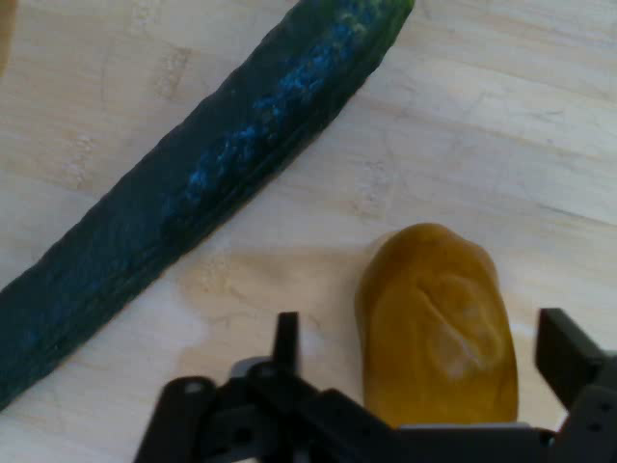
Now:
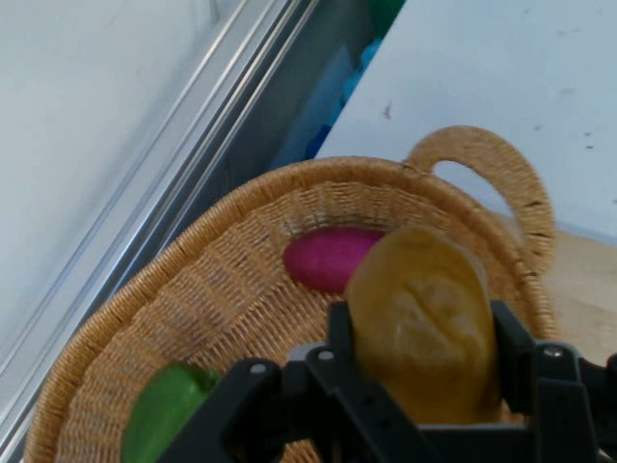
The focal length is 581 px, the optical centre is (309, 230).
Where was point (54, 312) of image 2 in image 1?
out of view
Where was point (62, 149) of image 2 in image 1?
out of view
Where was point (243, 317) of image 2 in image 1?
out of view
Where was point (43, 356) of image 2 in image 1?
out of view
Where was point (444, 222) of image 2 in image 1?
out of view
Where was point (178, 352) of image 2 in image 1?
out of view
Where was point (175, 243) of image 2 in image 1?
out of view
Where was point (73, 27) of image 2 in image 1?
out of view
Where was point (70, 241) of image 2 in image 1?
out of view
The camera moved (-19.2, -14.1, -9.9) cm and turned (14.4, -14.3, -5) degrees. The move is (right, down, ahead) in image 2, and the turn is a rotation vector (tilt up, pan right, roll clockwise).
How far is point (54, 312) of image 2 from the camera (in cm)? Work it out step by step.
Same point in image 1: out of view, so can't triangulate
Depth ≈ 48.1 cm
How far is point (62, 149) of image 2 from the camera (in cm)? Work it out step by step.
Same point in image 1: out of view, so can't triangulate
Depth ≈ 45.4 cm
